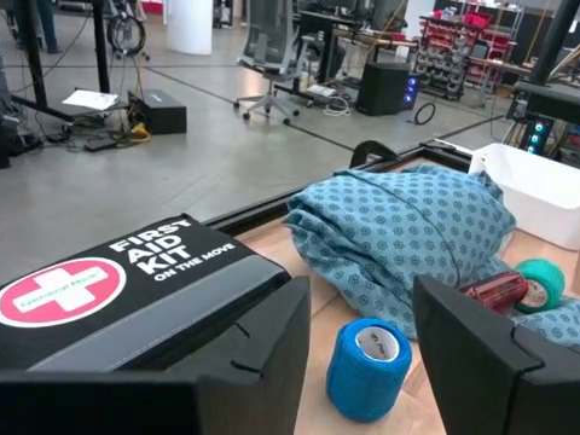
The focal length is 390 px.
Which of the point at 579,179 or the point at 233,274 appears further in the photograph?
the point at 579,179

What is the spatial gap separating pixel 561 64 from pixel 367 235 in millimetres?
1190

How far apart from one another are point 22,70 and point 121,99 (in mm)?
834

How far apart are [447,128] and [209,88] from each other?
9.193 feet

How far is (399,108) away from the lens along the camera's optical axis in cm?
476.6

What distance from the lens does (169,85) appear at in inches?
174.92

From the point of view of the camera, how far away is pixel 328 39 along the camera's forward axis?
4.398 metres

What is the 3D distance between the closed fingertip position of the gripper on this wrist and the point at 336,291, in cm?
26.5

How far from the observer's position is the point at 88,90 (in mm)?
3509

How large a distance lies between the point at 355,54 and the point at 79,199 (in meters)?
4.077

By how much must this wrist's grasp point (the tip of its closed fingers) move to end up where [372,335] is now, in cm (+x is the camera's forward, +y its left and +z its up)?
(14.6, -3.4, -5.8)

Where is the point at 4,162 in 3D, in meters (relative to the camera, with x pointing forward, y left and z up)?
(2.319, 1.572, 0.303)

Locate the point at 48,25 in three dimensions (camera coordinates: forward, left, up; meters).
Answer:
(4.091, 2.356, 1.884)

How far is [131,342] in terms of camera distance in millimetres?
214

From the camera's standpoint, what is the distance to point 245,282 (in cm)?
26.9

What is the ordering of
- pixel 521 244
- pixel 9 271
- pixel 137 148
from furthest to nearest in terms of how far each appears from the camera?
pixel 137 148
pixel 9 271
pixel 521 244

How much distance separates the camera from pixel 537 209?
50.7cm

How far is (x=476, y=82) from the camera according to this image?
607.0 centimetres

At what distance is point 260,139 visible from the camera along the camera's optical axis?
131.64 inches

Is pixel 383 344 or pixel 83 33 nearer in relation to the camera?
pixel 383 344

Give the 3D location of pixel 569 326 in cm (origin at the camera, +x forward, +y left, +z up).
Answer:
(31.6, -24.5, -9.6)

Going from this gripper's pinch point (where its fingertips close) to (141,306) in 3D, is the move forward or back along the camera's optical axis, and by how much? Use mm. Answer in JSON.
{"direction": "forward", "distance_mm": 128}

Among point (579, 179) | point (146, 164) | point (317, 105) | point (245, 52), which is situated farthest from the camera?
point (317, 105)

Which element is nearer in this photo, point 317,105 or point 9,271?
point 9,271

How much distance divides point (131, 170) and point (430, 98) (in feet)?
15.385

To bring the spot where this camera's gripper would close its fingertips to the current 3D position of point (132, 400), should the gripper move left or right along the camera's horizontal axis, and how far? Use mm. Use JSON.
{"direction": "left", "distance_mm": 35}

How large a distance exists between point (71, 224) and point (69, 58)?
129.57 inches
